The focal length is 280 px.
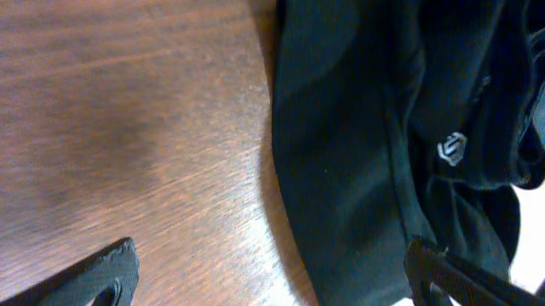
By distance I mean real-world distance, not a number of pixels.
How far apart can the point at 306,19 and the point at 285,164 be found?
7.4 centimetres

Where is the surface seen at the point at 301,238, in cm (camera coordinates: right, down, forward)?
(1.7, 4.9, 16.0)

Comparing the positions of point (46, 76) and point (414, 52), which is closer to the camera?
point (46, 76)

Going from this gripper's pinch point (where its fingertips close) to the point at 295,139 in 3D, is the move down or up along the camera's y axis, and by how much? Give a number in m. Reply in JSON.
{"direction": "up", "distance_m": 0.041}

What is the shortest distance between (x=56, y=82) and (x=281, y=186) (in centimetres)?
10.7

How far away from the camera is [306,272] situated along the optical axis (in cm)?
16.5

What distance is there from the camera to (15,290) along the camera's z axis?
0.099 m

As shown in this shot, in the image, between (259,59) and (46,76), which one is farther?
(259,59)

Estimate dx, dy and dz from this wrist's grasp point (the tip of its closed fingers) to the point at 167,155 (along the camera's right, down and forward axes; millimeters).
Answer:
(-44, -33, 23)

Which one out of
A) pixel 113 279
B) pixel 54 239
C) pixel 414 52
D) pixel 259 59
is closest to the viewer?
pixel 113 279

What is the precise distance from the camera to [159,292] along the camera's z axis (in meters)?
0.126

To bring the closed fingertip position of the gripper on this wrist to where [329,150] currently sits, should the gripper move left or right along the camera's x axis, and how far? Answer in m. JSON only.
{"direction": "right", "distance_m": 0.032}

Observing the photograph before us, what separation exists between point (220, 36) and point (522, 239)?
0.467 metres

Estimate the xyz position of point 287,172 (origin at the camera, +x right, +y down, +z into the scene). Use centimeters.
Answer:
(0.8, 1.0, 15.0)

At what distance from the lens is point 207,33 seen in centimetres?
11.9

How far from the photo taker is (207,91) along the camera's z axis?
0.404ft

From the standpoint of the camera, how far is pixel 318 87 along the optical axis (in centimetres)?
14.9

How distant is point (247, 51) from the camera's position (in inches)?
5.10

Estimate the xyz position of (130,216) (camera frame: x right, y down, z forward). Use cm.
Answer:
(-5.9, 2.6, 11.5)

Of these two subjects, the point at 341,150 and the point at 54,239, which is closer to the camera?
the point at 54,239

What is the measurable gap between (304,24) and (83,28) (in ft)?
0.307

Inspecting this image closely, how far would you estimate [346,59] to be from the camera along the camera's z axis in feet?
0.497

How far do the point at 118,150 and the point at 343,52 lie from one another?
4.72 inches

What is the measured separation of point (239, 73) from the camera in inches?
5.10

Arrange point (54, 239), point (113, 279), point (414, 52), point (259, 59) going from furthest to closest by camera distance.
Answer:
point (414, 52)
point (259, 59)
point (54, 239)
point (113, 279)

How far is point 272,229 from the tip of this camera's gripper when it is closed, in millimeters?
58

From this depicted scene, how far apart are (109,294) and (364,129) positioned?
13.8 centimetres
